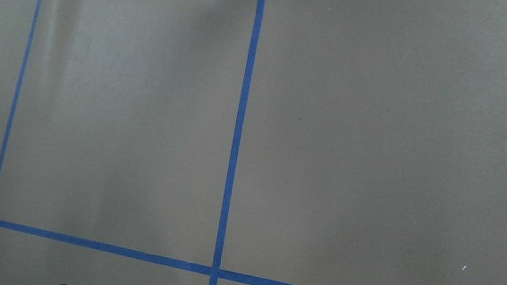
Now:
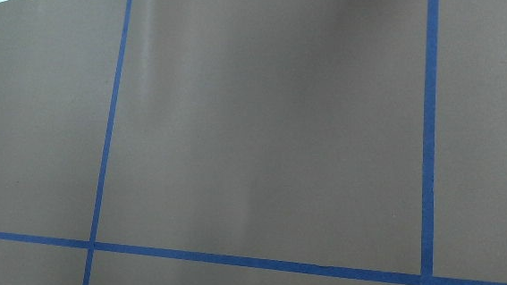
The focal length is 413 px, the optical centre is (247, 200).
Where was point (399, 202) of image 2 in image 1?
[206, 208]
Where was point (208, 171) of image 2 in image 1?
[79, 167]
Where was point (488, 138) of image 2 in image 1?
[272, 163]
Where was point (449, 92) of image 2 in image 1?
[253, 123]
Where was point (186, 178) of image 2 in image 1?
[62, 171]
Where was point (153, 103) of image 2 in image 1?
[45, 103]
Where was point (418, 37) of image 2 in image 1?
[239, 74]
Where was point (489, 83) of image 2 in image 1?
[280, 119]
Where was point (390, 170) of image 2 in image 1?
[204, 181]
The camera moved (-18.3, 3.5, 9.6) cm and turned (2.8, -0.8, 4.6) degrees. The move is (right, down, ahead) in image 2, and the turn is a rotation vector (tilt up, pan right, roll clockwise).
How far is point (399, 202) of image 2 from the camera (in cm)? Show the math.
In image 1: (206, 208)
Lens distortion: small
Corrected for the turn = (206, 208) rotated by (-2.8, 0.8, -4.6) degrees = (213, 231)
Parallax in x = 213 - 399 = -186 px
Pixels from centre = 213 - 247 = -34 px
Depth = (focal length * move right - pixels from centre * move ahead) / parallax = (413 * (-18.3) - (-34) * 9.6) / (-186) = (-7557.9 - (-326.4)) / (-186) = -7231.5 / (-186) = 38.9 cm
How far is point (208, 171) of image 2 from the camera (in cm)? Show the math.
In image 1: (79, 167)
Lens distortion: small
Corrected for the turn = (79, 167) rotated by (-2.8, 0.8, -4.6) degrees = (85, 201)
Parallax in x = 85 - 208 = -123 px
Pixels from centre = 85 - 247 = -162 px
Depth = (focal length * move right - pixels from centre * move ahead) / parallax = (413 * (-18.3) - (-162) * 9.6) / (-123) = (-7557.9 - (-1555.2)) / (-123) = -6002.7 / (-123) = 48.8 cm
